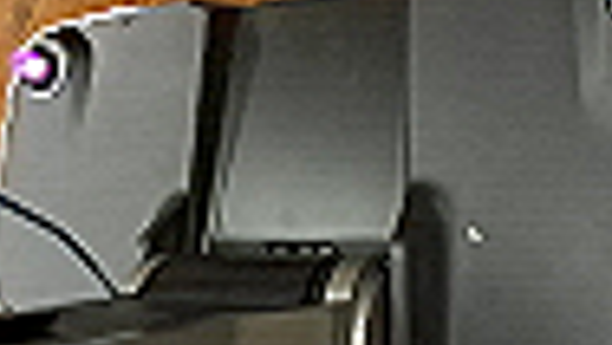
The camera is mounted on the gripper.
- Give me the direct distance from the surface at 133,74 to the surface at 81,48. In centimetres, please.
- ~7.2 centimetres
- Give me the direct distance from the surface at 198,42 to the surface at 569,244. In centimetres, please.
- ~35.8 centimetres
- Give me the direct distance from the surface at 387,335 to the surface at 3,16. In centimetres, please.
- ~94.3 centimetres
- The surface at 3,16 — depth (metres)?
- ~1.048 metres
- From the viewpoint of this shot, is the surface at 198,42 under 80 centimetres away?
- yes
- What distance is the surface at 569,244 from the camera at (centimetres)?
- ~37.3 centimetres
